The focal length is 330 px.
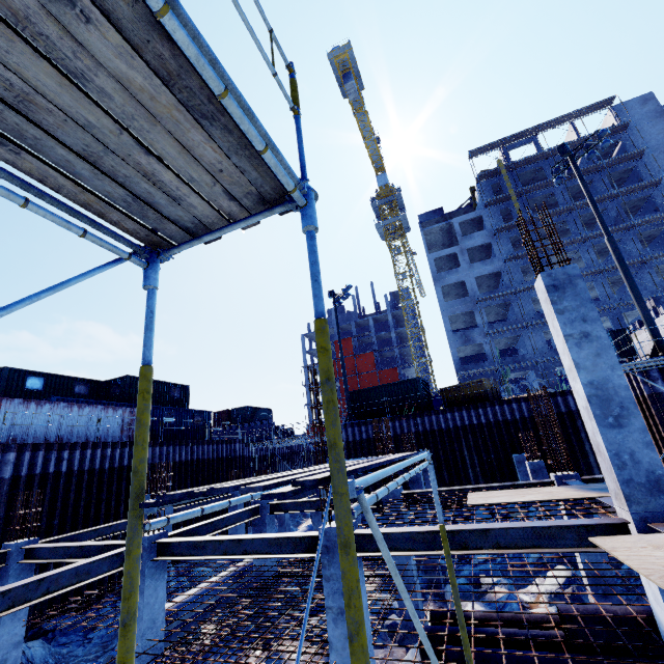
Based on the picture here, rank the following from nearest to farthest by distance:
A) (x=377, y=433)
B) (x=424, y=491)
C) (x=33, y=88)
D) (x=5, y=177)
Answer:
1. (x=33, y=88)
2. (x=5, y=177)
3. (x=424, y=491)
4. (x=377, y=433)

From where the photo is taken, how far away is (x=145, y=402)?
248cm

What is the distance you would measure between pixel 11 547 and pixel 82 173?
495 inches

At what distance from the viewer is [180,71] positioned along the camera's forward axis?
1.62 metres

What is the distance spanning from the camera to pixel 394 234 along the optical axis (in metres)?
58.1

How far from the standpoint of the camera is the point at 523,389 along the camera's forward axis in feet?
137

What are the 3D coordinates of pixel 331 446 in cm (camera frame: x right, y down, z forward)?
(0, 63, 184)

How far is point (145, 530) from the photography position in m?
2.26

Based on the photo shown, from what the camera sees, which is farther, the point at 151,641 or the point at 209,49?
the point at 151,641

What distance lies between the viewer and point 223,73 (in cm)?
161

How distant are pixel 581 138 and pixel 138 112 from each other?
5109 centimetres

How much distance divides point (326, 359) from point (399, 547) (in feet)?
18.6

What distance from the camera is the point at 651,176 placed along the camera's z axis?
117 feet

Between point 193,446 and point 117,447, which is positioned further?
point 193,446

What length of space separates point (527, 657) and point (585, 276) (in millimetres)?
38908

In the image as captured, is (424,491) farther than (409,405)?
No

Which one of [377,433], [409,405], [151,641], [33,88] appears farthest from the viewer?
[409,405]

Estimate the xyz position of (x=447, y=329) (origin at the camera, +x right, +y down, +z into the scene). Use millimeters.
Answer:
(13698, -307, 39312)

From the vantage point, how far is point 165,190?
7.50ft

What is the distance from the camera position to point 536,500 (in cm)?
693

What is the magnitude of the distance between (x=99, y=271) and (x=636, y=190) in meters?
49.6

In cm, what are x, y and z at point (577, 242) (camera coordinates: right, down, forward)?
(2670, -977, 3612)

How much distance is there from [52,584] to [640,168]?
54.2 m
